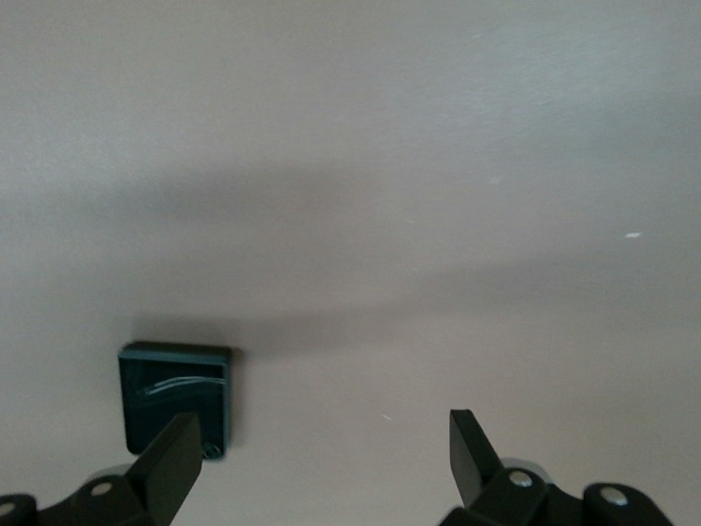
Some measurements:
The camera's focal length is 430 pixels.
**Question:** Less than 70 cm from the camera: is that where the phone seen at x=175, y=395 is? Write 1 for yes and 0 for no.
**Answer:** 1

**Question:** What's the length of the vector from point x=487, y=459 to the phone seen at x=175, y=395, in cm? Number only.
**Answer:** 23.5

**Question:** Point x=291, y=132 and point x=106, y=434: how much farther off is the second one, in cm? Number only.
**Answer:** 5.7

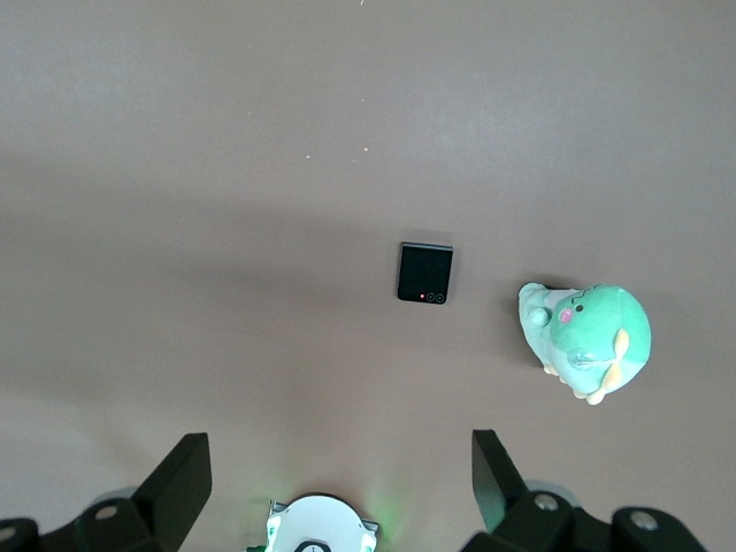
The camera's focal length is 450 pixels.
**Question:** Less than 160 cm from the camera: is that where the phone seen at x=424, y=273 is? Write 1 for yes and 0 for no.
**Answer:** 1

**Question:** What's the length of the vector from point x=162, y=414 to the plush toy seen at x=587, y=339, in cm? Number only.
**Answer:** 65.5

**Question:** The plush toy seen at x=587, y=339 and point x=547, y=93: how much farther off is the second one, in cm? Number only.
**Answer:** 9.8

